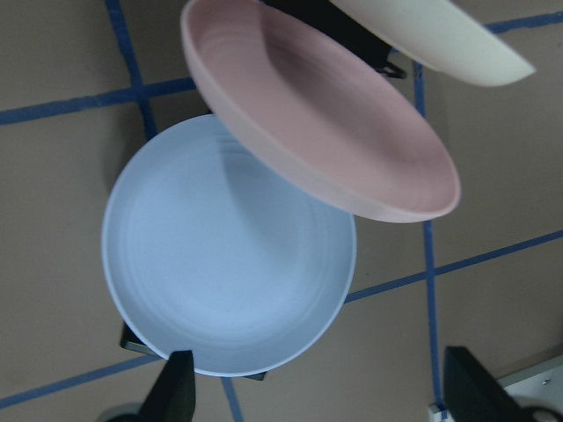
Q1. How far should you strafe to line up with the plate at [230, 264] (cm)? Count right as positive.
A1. -6.0

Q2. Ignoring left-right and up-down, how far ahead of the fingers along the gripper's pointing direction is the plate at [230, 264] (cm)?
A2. 19.1

